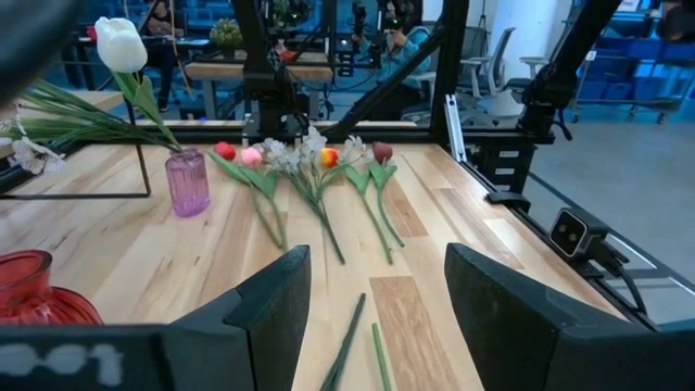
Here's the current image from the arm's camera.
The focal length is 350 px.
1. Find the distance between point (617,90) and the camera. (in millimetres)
4690 mm.
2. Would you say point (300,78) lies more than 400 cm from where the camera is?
No.
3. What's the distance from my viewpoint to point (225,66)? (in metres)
1.920 m.
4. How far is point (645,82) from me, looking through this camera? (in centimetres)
463.8 cm.
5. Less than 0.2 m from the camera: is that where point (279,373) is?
Yes.
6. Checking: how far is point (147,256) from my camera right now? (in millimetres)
381 mm.
